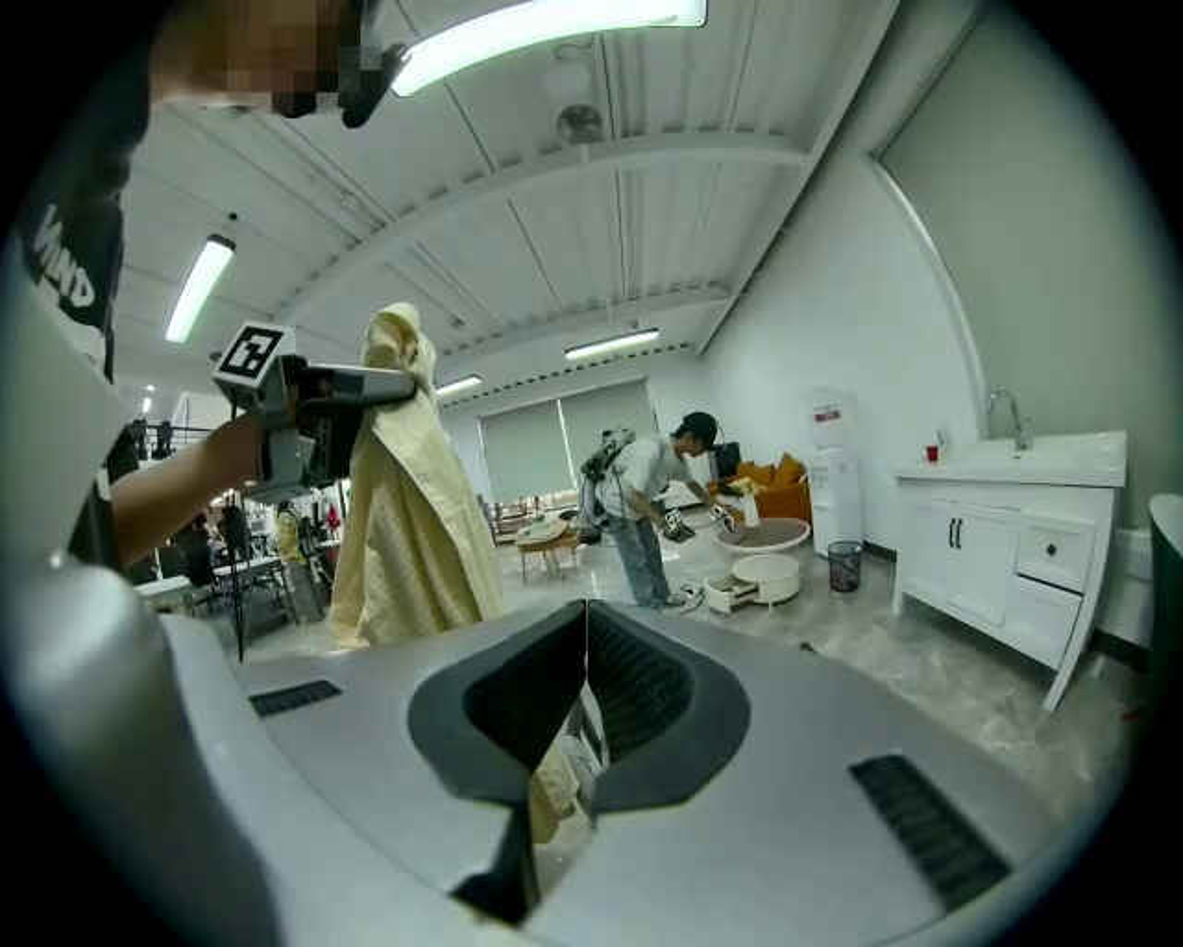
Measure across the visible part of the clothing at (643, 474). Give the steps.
Real size ≈ 51.6 cm
Edges: (604, 504), (673, 452)
Size in the image = √((673 - 604)² + (504 - 452)²) = 86 px
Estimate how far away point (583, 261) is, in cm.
217.6
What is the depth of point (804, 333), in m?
1.941
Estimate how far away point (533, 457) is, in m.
4.460
